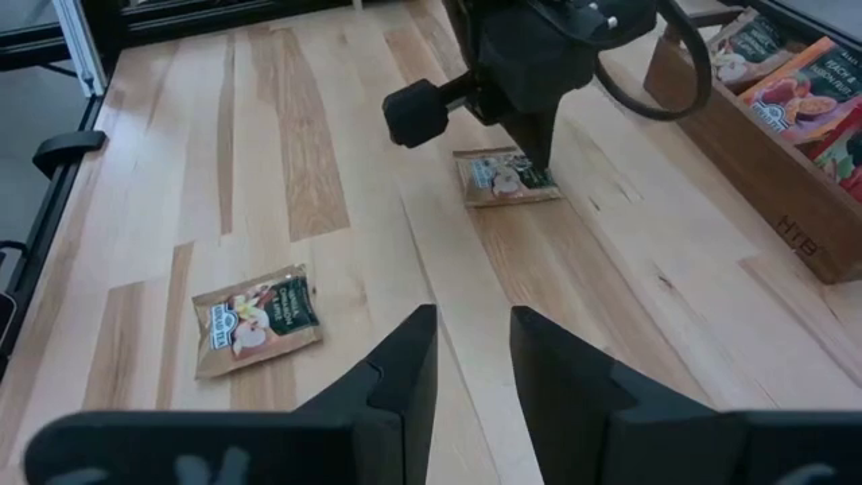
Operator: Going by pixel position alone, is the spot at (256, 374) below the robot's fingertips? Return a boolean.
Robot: True.
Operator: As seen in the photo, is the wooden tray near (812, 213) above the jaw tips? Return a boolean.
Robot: True.
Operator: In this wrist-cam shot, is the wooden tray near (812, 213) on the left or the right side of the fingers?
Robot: Pretty sure it's right.
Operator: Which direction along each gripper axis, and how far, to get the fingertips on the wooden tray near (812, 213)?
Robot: Shift 0.231 m to the right, 0.022 m down and 0.169 m forward.
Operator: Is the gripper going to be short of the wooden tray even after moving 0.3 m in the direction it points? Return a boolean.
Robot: false
